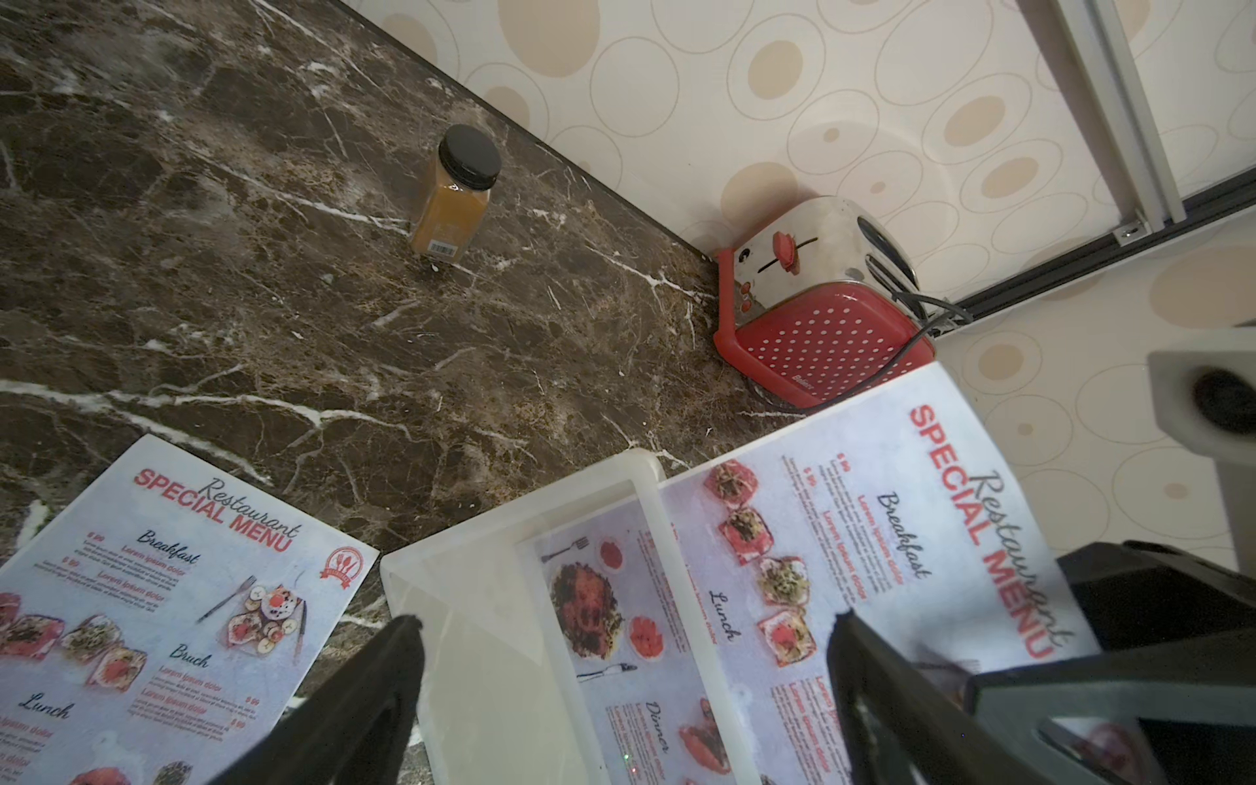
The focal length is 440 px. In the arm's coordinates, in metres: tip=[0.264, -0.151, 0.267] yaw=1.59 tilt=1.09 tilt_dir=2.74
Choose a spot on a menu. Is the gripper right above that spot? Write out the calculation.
Menu: at (180, 590)
Spot straight below the gripper: (374, 637)
Error right in the picture ≈ -0.099 m
Error up in the picture ≈ 0.022 m
Picture right, in the arm's axes = (cos(yaw), sin(yaw)) = (cos(1.59), sin(1.59)) = (-0.019, 1.000)
Picture up, in the arm's axes = (-sin(yaw), cos(yaw)) = (-1.000, -0.019)
Move = error right · picture right + error up · picture up = -0.099 · (-0.019, 1.000) + 0.022 · (-1.000, -0.019) = (-0.020, -0.099) m
Goal = tip + move = (0.264, -0.151) + (-0.020, -0.099) = (0.244, -0.250) m
Distance to move = √((-0.020)² + (-0.099)²) = 0.101 m
Lined up (within 0.02 m)? 0.101 ≥ 0.02, so no
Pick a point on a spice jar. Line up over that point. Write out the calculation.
Spice jar: at (464, 167)
Spot straight below the gripper: (374, 637)
Error right in the picture ≈ -0.026 m, ignoring height (the point only appears right of the landing spot because of the viewpoint)
Error up in the picture ≈ 0.277 m
Picture right, in the arm's axes = (cos(yaw), sin(yaw)) = (cos(1.59), sin(1.59)) = (-0.019, 1.000)
Picture up, in the arm's axes = (-sin(yaw), cos(yaw)) = (-1.000, -0.019)
Move = error right · picture right + error up · picture up = -0.026 · (-0.019, 1.000) + 0.277 · (-1.000, -0.019) = (-0.277, -0.031) m
Goal = tip + move = (0.264, -0.151) + (-0.277, -0.031) = (-0.013, -0.182) m
Distance to move = √((-0.277)² + (-0.031)²) = 0.279 m
Already lined up (within 0.02 m)? 0.279 ≥ 0.02, so no
